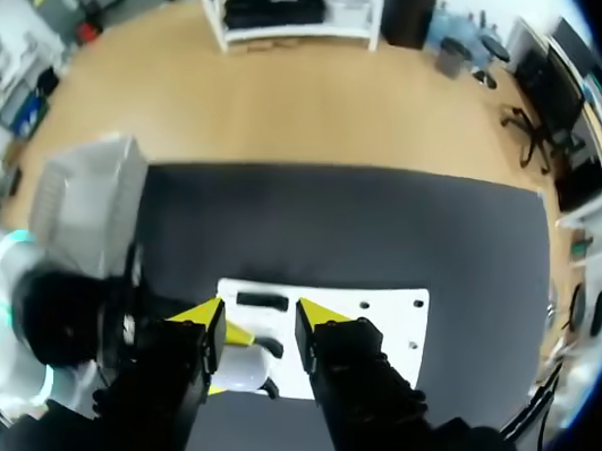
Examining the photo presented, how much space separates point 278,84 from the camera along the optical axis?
1.33 m

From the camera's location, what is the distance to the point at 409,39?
1.33 m

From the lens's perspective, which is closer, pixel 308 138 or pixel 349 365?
pixel 349 365

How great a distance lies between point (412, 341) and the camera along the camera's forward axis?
0.28 meters

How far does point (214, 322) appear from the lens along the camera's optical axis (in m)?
0.09

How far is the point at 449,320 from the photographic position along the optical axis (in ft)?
0.96

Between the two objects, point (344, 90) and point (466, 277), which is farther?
point (344, 90)

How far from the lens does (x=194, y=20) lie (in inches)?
65.38

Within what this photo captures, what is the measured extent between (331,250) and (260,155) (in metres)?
0.99

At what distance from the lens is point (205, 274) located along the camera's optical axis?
326 millimetres

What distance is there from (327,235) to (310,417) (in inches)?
10.80

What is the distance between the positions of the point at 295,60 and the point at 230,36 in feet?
1.79

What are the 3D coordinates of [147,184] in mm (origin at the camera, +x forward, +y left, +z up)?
(367, 275, 74)

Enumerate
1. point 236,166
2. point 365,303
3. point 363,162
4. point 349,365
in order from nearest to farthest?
point 349,365 < point 365,303 < point 236,166 < point 363,162

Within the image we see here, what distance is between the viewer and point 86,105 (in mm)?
1475

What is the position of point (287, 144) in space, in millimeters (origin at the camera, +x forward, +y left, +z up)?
(1215, 65, 426)

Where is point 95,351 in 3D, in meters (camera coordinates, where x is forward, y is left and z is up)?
(0.110, 0.147, -0.099)

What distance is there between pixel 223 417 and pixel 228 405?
0.03m

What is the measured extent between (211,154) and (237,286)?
109.8cm

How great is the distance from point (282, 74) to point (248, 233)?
1.43 metres

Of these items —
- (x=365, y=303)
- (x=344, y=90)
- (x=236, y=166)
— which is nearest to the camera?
(x=365, y=303)

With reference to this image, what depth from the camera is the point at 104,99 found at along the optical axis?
57.37 inches
